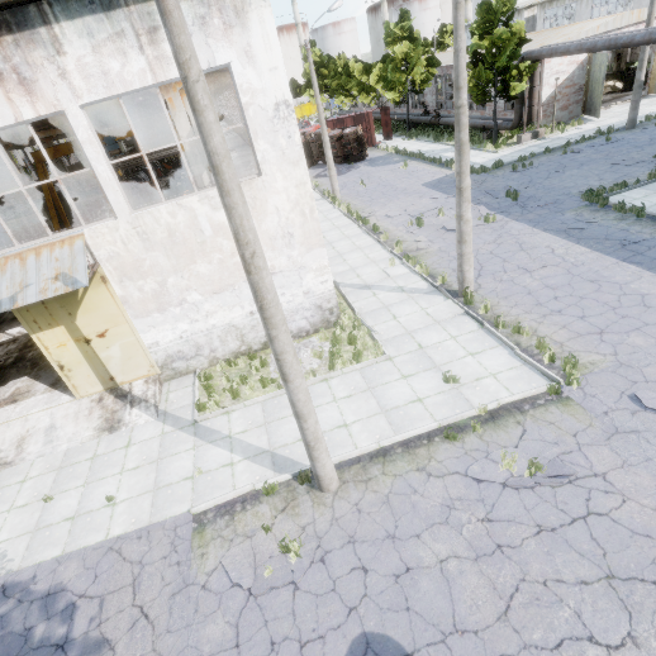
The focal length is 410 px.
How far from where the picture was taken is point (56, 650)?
6828mm

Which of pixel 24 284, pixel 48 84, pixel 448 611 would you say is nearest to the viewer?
pixel 448 611

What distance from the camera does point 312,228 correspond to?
12.5 meters

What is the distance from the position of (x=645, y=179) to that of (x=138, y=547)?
24393 millimetres

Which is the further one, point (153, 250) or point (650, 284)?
point (650, 284)

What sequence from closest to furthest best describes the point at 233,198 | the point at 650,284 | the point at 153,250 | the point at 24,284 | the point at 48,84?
1. the point at 233,198
2. the point at 48,84
3. the point at 24,284
4. the point at 153,250
5. the point at 650,284

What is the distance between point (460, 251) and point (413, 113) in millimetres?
39493

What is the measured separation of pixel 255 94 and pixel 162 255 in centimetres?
494

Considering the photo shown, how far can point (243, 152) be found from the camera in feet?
81.9

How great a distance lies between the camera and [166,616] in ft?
22.9

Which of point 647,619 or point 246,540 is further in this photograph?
point 246,540

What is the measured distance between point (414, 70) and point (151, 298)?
3841cm

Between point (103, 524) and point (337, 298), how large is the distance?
10063 mm

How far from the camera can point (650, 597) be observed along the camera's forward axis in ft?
19.5

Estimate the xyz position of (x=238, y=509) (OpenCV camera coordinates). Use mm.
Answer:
(-1982, 4015, 8633)

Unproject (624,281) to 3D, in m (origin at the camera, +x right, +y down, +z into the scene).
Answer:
(9.07, -1.38, 12.93)

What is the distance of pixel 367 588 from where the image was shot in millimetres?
6765

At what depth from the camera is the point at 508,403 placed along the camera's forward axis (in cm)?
970

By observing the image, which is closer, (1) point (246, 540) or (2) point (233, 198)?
(2) point (233, 198)

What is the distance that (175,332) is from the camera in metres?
12.9

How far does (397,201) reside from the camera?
2494 cm

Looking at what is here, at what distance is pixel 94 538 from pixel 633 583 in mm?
10315

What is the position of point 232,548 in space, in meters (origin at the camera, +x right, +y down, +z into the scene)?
(-1.94, 4.46, 7.83)
